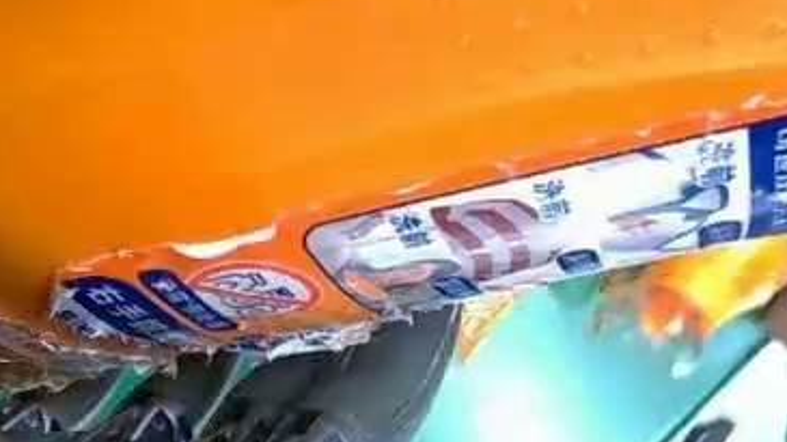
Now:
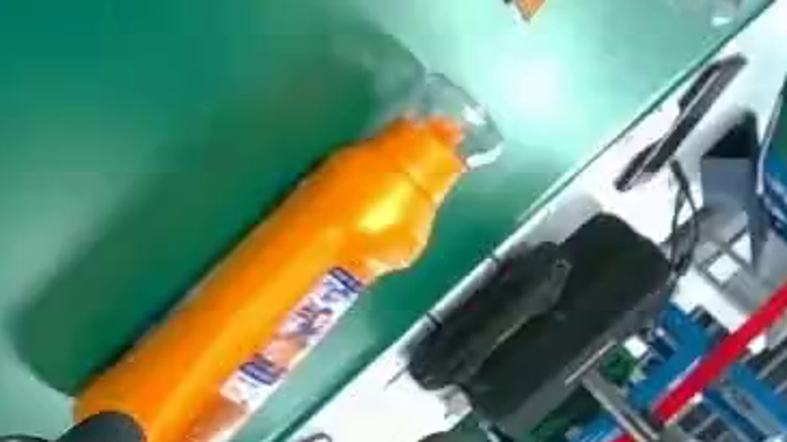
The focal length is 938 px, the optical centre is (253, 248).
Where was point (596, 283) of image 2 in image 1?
out of view
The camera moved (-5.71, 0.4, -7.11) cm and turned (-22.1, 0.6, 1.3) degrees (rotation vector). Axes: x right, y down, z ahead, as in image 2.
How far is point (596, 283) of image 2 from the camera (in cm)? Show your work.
Match in image 1: out of view, so can't triangulate
Estimated depth ≈ 92.7 cm
